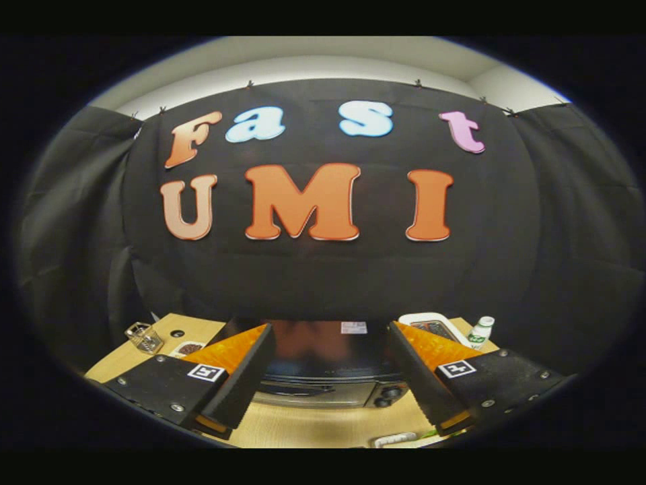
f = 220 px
In the actual world, point (411, 262) is how far from point (218, 205)?
Approximately 24.9 inches.
Distance from camera: which is greater, point (341, 390) or point (237, 357)?
Point (341, 390).
I'd like to know the distance between point (369, 212) and point (341, 390).
Approximately 19.9 inches.
Please give distance of point (237, 357) from point (419, 230).
Approximately 24.6 inches.
How far into the scene is point (218, 205), counting from the camera?
Approximately 25.0 inches.
